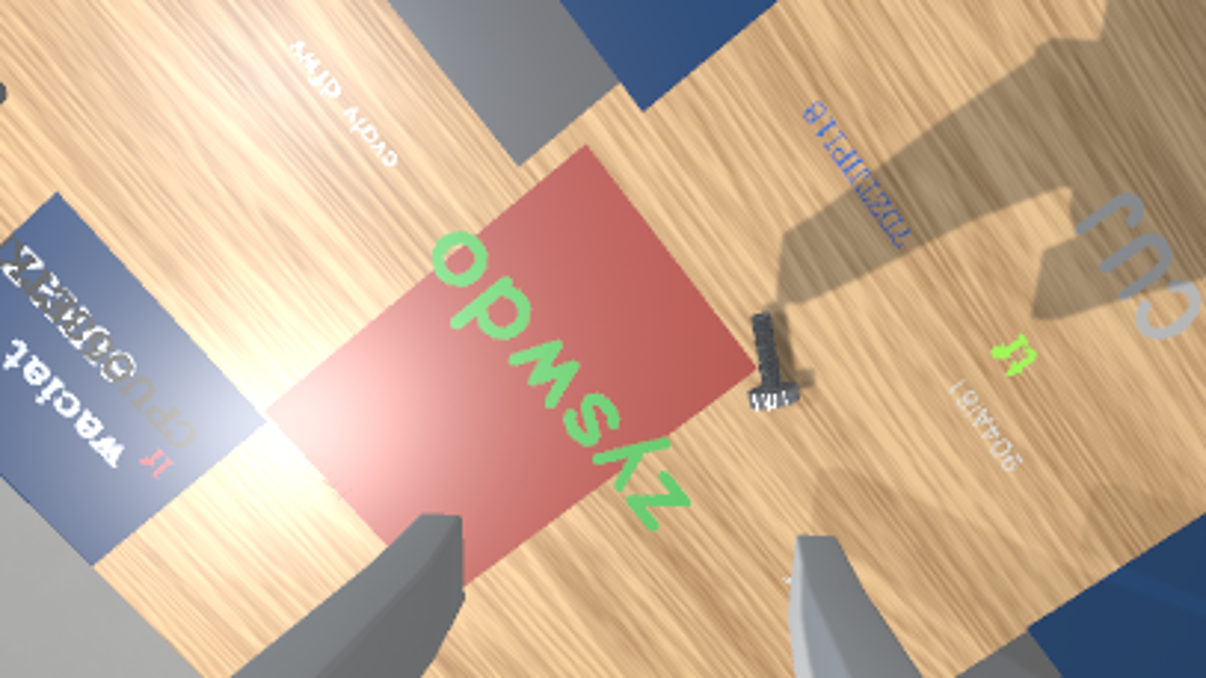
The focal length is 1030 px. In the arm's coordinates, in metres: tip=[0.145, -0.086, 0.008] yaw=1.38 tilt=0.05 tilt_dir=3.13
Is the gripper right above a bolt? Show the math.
Bolt: at (768, 368)
Where the gripper would land: (667, 404)
Error right in the image ≈ 0.024 m
Error up in the image ≈ 0.012 m
Image right, in the arm's axes = (cos(yaw), sin(yaw)) = (cos(1.38), sin(1.38)) = (0.190, 0.982)
Image up, in the arm's axes = (-sin(yaw), cos(yaw)) = (-0.982, 0.190)
Move = error right × image right + error up × image up = 0.024 × (0.190, 0.982) + 0.012 × (-0.982, 0.190) = (-0.007, 0.026) m
Goal = tip + move = (0.145, -0.086) + (-0.007, 0.026) = (0.138, -0.060) m
Distance to move = √((-0.007)² + 0.026²) = 0.027 m
Lined up (within 0.02 m)? 0.027 ≥ 0.02, so no
